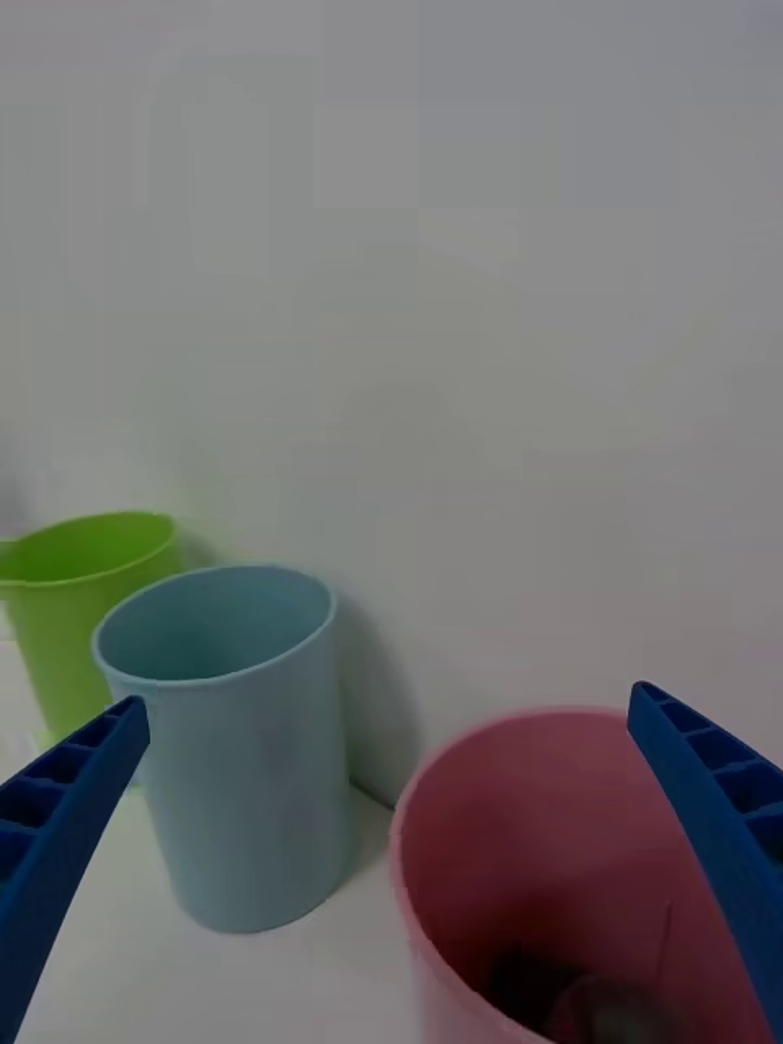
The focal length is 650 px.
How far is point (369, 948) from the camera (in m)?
0.443
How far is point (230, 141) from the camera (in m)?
0.437
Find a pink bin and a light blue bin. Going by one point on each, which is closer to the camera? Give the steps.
Pink bin: at (561, 836), depth ≈ 34.1 cm
Light blue bin: at (243, 774), depth ≈ 40.9 cm
Depths: 34.1 < 40.9
Answer: pink bin
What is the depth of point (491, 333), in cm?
34.7
